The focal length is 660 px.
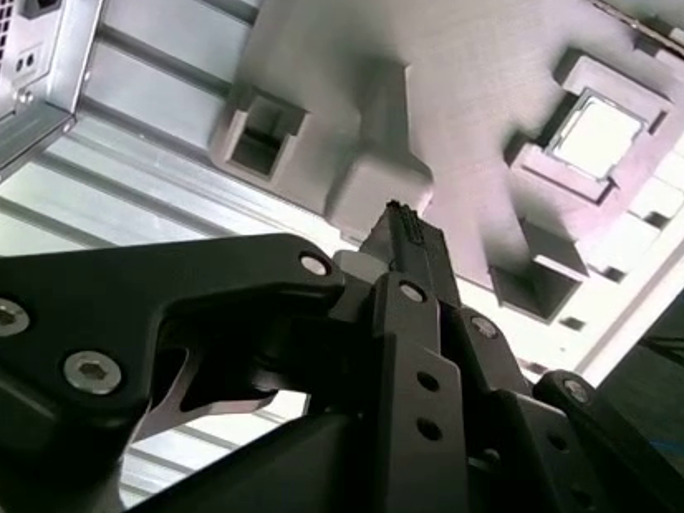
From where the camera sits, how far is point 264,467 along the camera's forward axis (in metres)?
0.076

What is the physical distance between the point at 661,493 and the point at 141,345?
0.082 m

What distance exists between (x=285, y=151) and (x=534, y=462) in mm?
241

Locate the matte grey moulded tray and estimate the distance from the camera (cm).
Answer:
[491,47], 32.2 cm

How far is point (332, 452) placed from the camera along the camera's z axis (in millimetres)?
84

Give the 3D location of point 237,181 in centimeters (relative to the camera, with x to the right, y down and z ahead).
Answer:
(-5.8, -4.2, 37.2)

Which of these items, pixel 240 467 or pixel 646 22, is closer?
pixel 240 467

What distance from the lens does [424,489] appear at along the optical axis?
75mm

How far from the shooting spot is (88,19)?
1.058 feet

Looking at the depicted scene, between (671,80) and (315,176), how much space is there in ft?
0.610

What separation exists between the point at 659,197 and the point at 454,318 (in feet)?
0.920

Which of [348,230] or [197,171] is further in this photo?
[197,171]

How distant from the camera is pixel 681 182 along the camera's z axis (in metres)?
0.356

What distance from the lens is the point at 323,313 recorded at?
4.74 inches

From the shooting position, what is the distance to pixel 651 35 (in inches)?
11.47

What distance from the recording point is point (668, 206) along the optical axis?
0.363 m

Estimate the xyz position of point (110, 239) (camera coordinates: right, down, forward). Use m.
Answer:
(-0.138, -0.010, 0.393)
